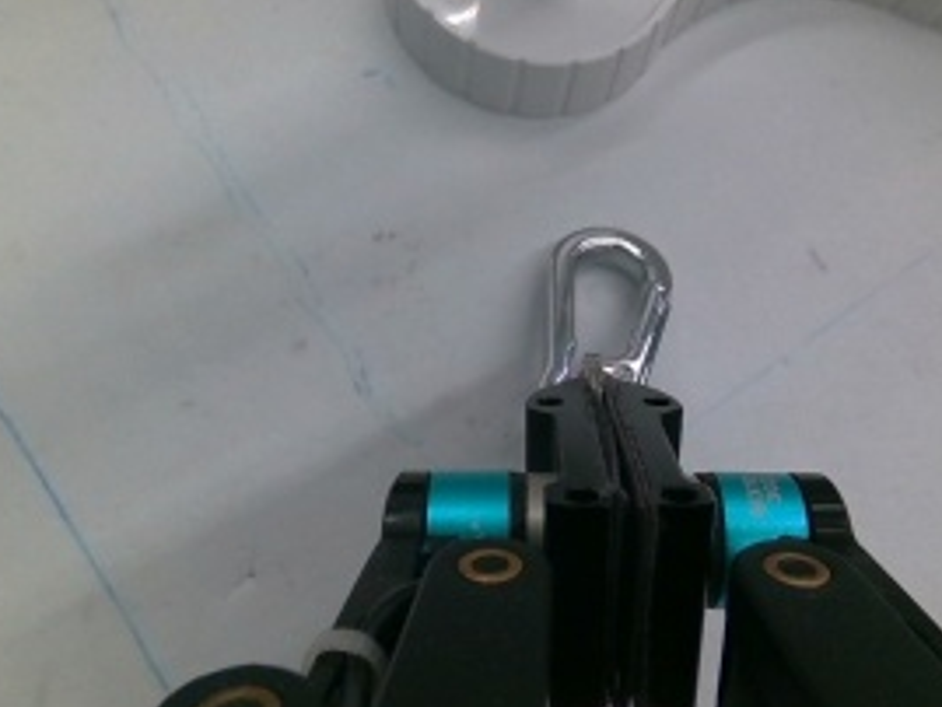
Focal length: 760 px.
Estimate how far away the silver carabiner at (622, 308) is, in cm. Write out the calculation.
Actual size ≈ 2.3 cm
Edge pixels: (552, 304), (668, 312)
Size in pixels = √((668 - 552)² + (312 - 304)²) = 116 px
Distance from the camera = focal length × actual size / size in pixels = 760 × 2.3 / 116 = 15.1 cm
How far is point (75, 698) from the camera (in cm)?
11.9
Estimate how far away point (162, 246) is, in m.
0.138
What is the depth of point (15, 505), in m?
0.124
